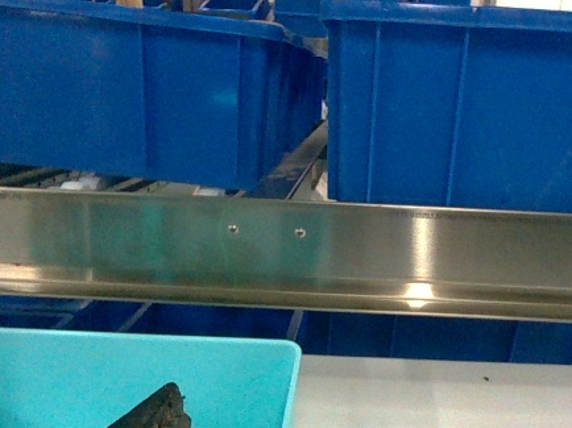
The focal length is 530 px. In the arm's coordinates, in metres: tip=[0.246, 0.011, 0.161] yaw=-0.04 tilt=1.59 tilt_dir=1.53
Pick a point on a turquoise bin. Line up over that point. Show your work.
Turquoise bin: pixel (19, 398)
Where the gripper would land: below the picture
Offset right in the picture ~ -0.275 m
Offset up in the picture ~ 0.238 m
Picture right, in the arm's axes = (cos(yaw), sin(yaw)) = (cos(-0.04), sin(-0.04)) = (0.999, -0.040)
Picture up, in the arm's axes = (-sin(yaw), cos(yaw)) = (0.040, 0.999)
Move = offset right * picture right + offset up * picture up = -0.275 * (0.999, -0.040) + 0.238 * (0.040, 0.999) = (-0.265, 0.249) m
Target = tip + move = (0.246, 0.011) + (-0.265, 0.249) = (-0.019, 0.260) m
Distance to move = sqrt((-0.265)**2 + 0.249**2) = 0.364 m
Lined up to begin with (within 0.02 m)? 0.364 >= 0.02, so no
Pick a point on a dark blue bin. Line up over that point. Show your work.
Dark blue bin: pixel (534, 111)
Where the gripper would land: below the picture
Offset right in the picture ~ 0.123 m
Offset up in the picture ~ 0.348 m
Picture right, in the arm's axes = (cos(yaw), sin(yaw)) = (cos(-0.04), sin(-0.04)) = (0.999, -0.040)
Picture up, in the arm's axes = (-sin(yaw), cos(yaw)) = (0.040, 0.999)
Move = offset right * picture right + offset up * picture up = 0.123 * (0.999, -0.040) + 0.348 * (0.040, 0.999) = (0.137, 0.343) m
Target = tip + move = (0.246, 0.011) + (0.137, 0.343) = (0.383, 0.354) m
Distance to move = sqrt(0.137**2 + 0.343**2) = 0.369 m
Lined up to begin with (within 0.02 m)? 0.369 >= 0.02, so no
